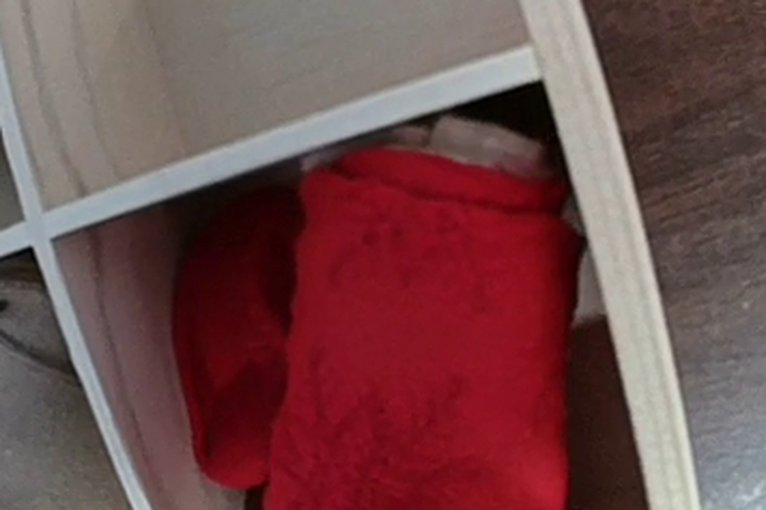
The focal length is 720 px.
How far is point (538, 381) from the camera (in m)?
0.091
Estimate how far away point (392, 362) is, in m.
0.092
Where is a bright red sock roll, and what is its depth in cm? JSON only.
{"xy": [418, 433], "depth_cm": 9.1}
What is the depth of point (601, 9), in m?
0.125
